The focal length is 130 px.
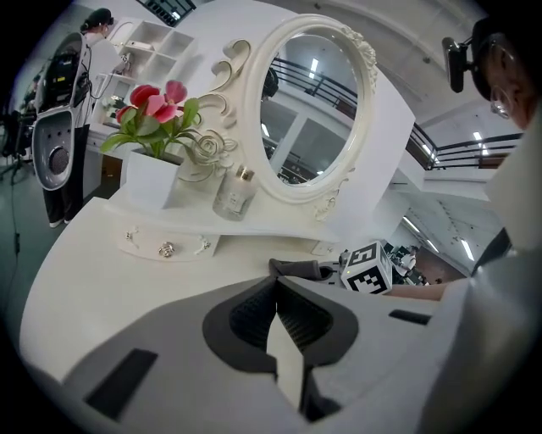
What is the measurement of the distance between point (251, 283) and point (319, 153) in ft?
11.07

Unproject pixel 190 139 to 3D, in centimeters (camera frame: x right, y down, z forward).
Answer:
(-14.7, -13.5, 18.7)

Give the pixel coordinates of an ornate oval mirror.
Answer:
[308, 102]

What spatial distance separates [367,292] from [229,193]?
281 millimetres

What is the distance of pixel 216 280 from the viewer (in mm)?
202

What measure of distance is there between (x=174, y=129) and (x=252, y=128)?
0.552 feet

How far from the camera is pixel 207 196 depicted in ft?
0.85

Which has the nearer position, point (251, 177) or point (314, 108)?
point (251, 177)

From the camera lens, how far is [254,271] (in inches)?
10.68

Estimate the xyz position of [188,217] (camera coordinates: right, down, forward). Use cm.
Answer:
(-12.6, 0.4, 17.1)

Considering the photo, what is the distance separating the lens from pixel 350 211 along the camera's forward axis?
0.68 metres

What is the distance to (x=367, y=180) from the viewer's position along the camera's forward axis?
61.9 centimetres

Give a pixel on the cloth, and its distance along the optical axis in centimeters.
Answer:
[296,269], 25.8 centimeters

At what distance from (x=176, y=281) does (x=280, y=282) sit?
0.17 meters

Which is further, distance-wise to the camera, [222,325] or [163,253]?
[163,253]

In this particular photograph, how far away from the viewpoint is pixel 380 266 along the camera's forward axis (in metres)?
0.15

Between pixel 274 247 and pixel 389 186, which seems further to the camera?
pixel 389 186

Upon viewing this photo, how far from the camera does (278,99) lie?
2.32 m

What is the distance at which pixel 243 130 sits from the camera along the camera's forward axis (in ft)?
0.77
